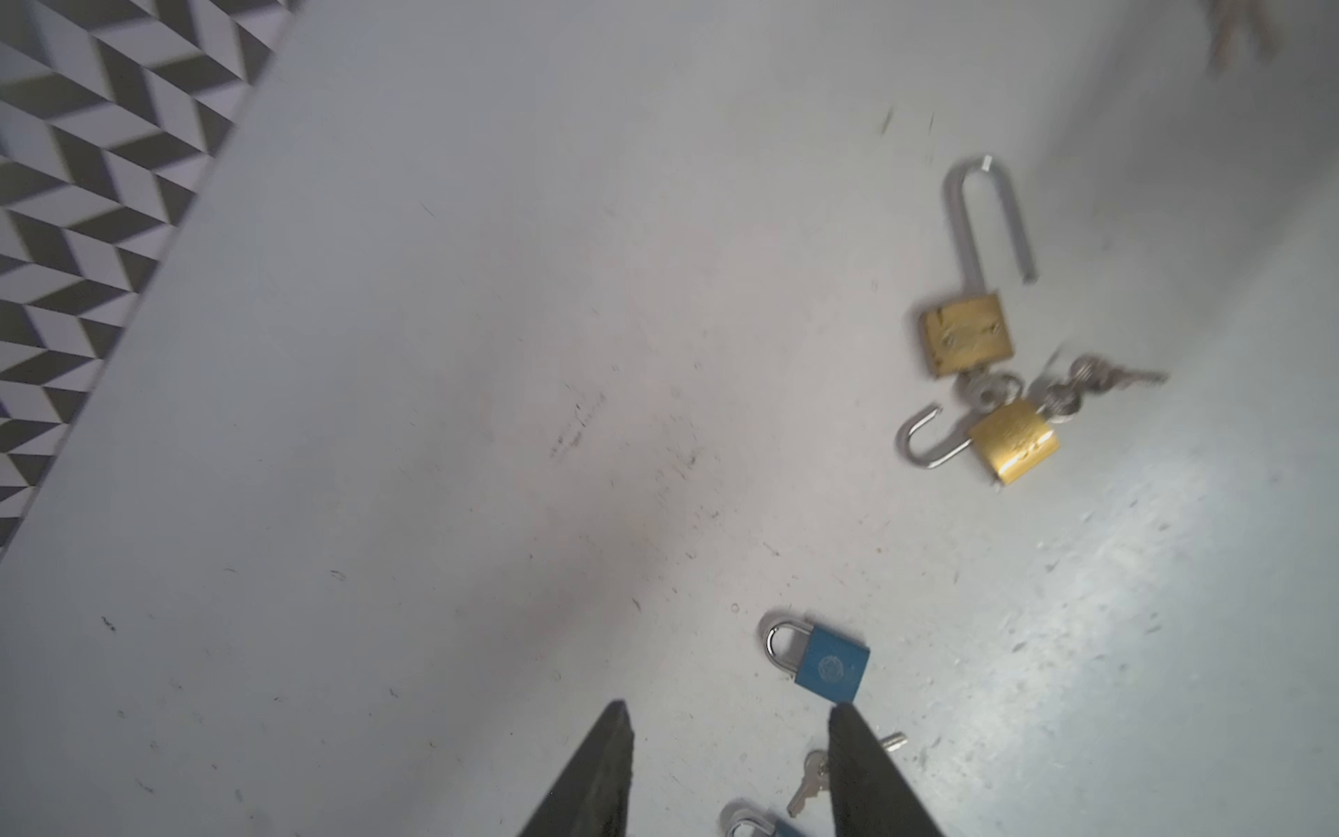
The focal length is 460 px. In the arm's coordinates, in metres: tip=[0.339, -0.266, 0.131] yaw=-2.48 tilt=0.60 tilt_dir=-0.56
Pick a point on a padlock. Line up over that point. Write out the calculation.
Padlock: at (830, 672)
Going straight down, the gripper lands at: (777, 609)
Error right in the picture ≈ 0.021 m
Error up in the picture ≈ -0.020 m
Picture right, in the arm's axes = (cos(yaw), sin(yaw)) = (cos(-2.48), sin(-2.48)) = (-0.789, -0.614)
Picture up, in the arm's axes = (-sin(yaw), cos(yaw)) = (0.614, -0.789)
Move = error right × picture right + error up × picture up = 0.021 × (-0.789, -0.614) + (-0.020) × (0.614, -0.789) = (-0.029, 0.003) m
Target = tip + move = (0.339, -0.266) + (-0.029, 0.003) = (0.310, -0.263) m
Distance to move = √((-0.029)² + 0.003²) = 0.029 m
Lined up before moving (within 0.02 m)? 0.029 ≥ 0.02, so no
